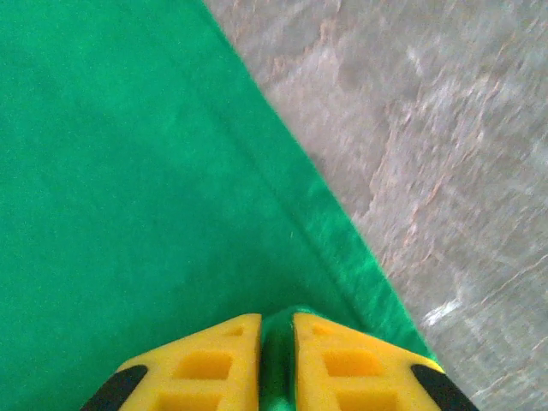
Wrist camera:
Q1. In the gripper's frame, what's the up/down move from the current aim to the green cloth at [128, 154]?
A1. Up: 0.03 m.

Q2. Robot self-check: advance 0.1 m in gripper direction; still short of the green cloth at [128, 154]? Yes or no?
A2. No.

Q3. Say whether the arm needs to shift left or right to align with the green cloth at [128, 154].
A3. Left.

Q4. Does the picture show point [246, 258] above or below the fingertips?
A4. Above.

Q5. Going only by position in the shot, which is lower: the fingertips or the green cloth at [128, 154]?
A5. The fingertips.

